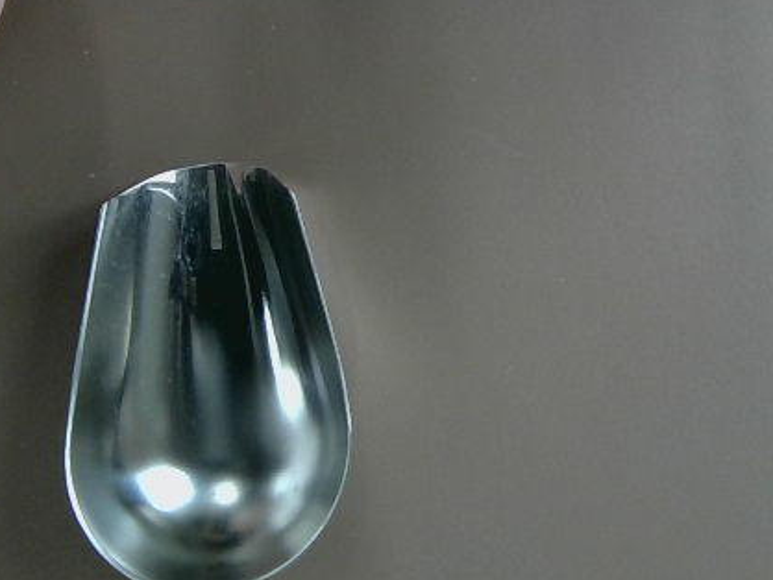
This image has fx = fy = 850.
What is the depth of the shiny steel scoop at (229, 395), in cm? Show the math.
Physical span ≈ 9.7 cm
Opposite edges: (72, 380), (346, 407)
Span in the image = √((346 - 72)² + (407 - 380)²) = 275 px
Distance = focal length × physical span / span in the image = 850 × 9.7 / 275 = 30.0 cm
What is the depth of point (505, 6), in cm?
33.3
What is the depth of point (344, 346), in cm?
33.4
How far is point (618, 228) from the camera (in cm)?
33.7
